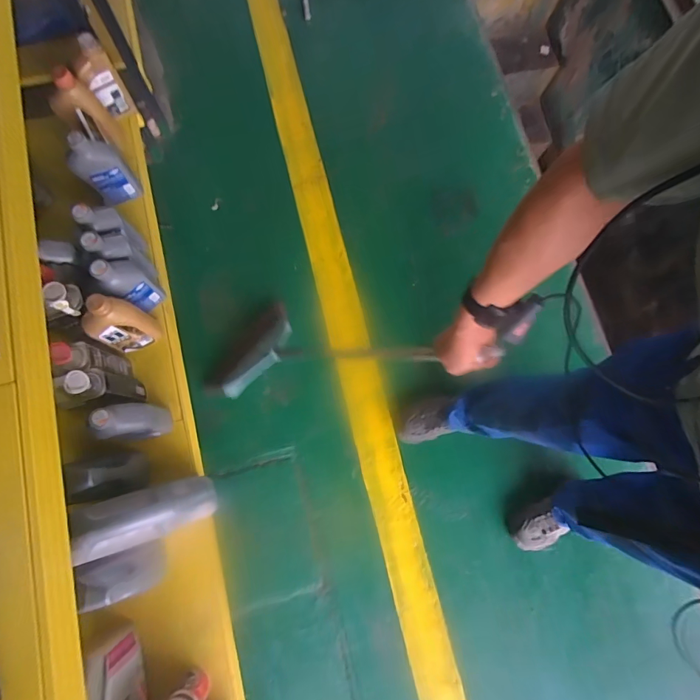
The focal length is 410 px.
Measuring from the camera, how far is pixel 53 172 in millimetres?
1063

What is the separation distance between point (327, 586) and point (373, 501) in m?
0.261

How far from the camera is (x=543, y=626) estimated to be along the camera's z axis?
113.7 centimetres

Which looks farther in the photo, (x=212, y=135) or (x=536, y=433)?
(x=212, y=135)

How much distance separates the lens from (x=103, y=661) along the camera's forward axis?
0.752 metres

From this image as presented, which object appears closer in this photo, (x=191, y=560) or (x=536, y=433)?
(x=536, y=433)

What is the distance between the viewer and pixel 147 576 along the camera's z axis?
0.809 metres

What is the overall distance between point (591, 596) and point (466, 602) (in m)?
0.340

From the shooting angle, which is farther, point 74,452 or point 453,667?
point 453,667

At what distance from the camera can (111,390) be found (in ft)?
2.794

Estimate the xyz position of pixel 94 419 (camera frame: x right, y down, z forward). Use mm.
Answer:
(-476, 130, 764)

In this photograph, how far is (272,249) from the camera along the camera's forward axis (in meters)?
1.503

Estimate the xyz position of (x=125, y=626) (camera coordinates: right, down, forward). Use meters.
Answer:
(-0.457, 0.562, 0.836)

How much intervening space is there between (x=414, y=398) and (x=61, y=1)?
57.26 inches

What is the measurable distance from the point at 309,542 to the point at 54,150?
1253 mm

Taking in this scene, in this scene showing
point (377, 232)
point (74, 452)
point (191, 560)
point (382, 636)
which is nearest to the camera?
point (74, 452)

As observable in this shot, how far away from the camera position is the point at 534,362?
44.37 inches

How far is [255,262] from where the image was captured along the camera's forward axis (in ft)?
4.767

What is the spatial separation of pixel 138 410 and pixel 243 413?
1.145 ft

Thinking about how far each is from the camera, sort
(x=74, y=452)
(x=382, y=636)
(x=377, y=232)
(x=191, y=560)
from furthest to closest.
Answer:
(x=377, y=232) > (x=382, y=636) > (x=191, y=560) > (x=74, y=452)

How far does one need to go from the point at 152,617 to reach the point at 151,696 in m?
0.137

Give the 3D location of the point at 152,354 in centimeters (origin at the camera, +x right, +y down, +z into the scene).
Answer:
(-49.1, 1.2, 102.1)

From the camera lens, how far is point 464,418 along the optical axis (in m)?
1.124
